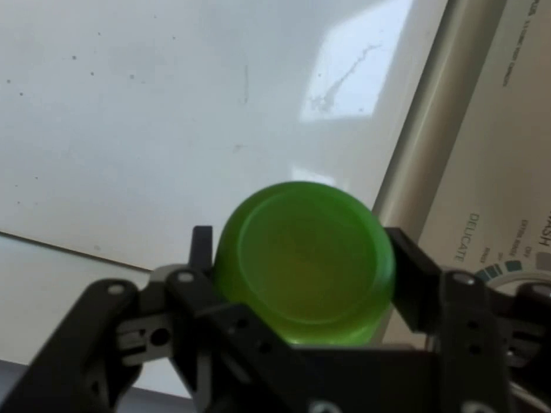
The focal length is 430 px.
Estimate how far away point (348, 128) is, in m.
0.310
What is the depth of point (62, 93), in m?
0.277
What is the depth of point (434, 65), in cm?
31.1
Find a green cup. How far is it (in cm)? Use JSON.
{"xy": [303, 264], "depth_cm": 13.7}
